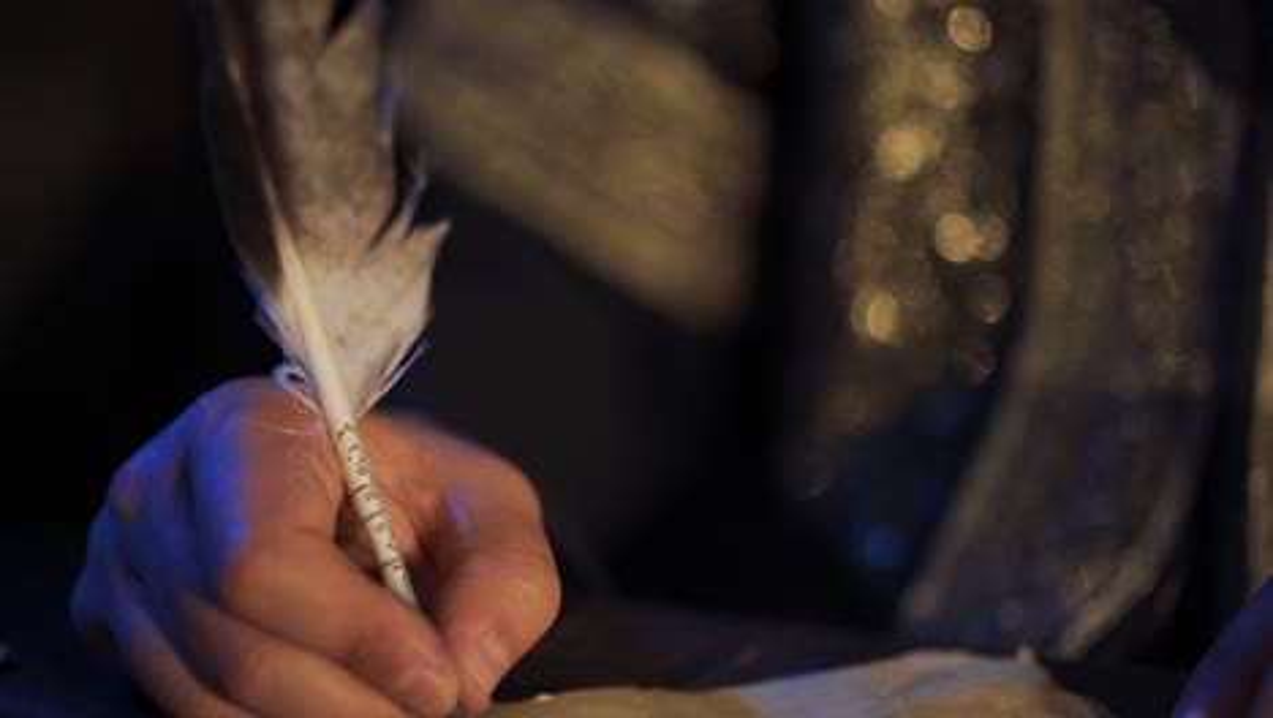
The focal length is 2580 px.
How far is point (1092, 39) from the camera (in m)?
0.713
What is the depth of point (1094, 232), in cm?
71.4
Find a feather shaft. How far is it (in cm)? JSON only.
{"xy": [341, 422], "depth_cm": 54.2}
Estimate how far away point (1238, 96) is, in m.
0.703
